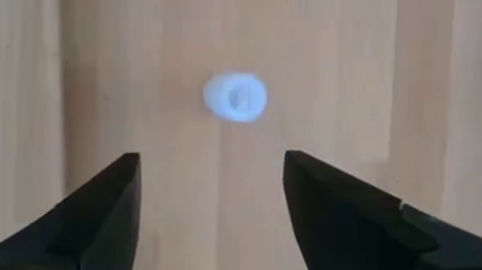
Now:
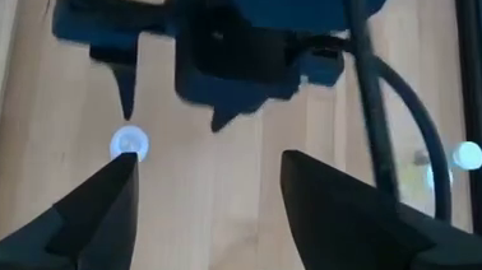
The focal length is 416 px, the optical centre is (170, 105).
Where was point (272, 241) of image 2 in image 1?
[404, 183]
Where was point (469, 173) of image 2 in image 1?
out of view
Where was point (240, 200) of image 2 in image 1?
[365, 139]
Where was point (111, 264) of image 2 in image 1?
on the gripper
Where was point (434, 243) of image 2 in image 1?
on the gripper
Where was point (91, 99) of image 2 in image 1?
[170, 30]
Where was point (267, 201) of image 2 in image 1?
[398, 137]
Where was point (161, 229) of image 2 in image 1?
[272, 182]
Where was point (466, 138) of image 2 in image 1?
out of view
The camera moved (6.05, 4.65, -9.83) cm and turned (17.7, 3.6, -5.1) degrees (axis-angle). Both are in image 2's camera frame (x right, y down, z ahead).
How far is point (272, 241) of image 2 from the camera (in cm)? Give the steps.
In image 1: (404, 183)
Lens distortion: small
Corrected for the turn = (404, 183) rotated by (-17.7, -3.6, 5.1) degrees = (382, 346)
Parallax in x = 382 - 272 = 110 px
Pixels from centre = 382 - 170 = 212 px
Depth = (focal length * move right - pixels from centre * move ahead) / parallax = (416 * 6.05 - 212 * (-9.83)) / 110 = (2516.8 - (-2083.96)) / 110 = 4600.76 / 110 = 41.8 cm
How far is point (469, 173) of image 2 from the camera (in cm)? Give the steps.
In image 1: out of view, so can't triangulate
Depth by eye ≈ 45.8 cm
